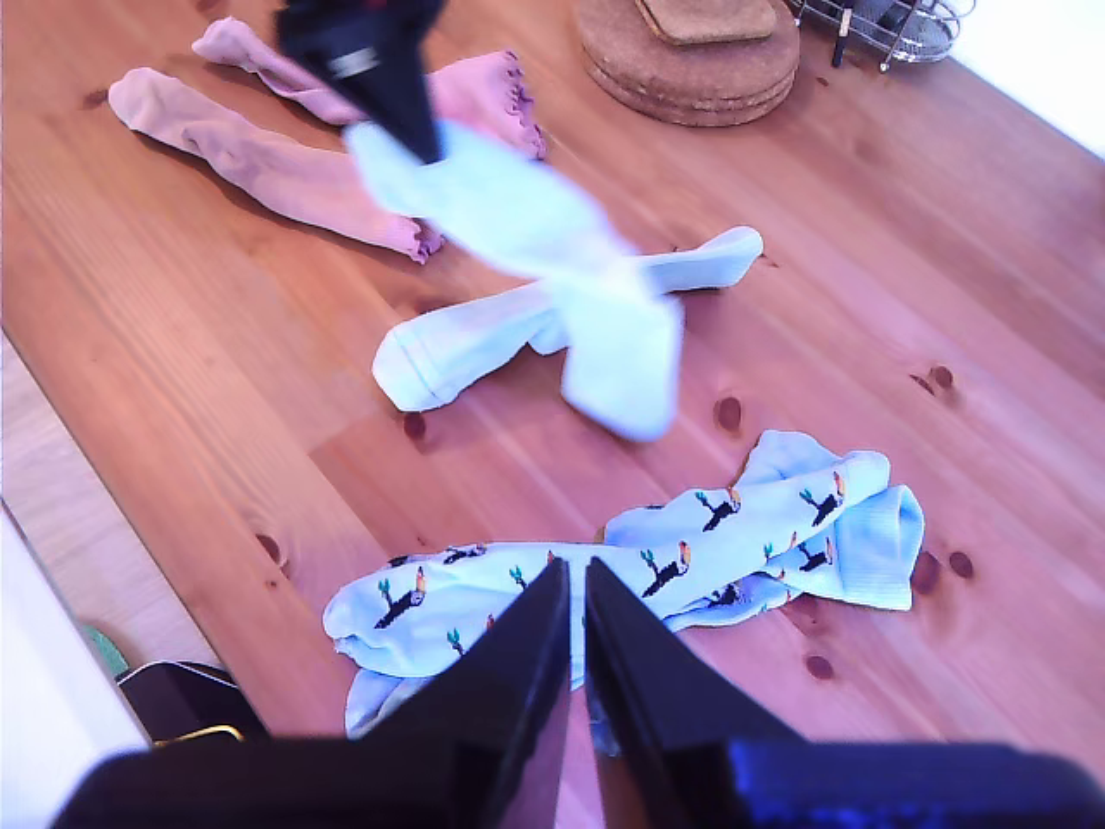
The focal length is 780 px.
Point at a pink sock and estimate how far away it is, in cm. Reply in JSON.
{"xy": [308, 185], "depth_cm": 49.1}
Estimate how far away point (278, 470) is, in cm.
40.8
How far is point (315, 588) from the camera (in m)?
0.379
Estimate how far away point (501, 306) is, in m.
0.430
